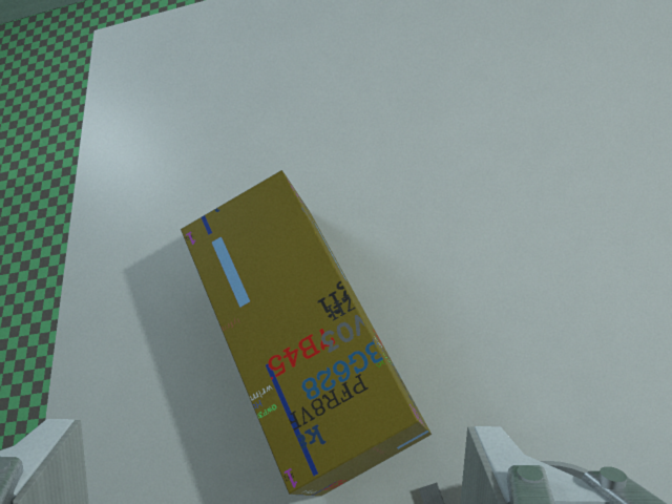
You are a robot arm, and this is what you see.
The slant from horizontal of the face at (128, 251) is 0°.
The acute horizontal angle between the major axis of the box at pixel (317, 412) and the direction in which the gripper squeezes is 63°.
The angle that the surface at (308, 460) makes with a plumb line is 90°.
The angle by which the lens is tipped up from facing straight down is 27°.
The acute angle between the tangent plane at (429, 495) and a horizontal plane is 0°.
